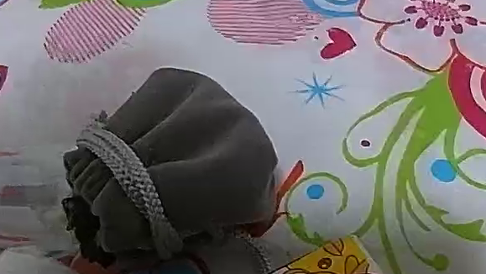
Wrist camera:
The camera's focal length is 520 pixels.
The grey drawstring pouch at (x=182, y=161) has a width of 57 millimetres.
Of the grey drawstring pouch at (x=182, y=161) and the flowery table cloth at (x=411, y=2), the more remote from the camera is the flowery table cloth.
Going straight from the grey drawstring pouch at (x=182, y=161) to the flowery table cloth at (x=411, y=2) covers 137 millimetres.
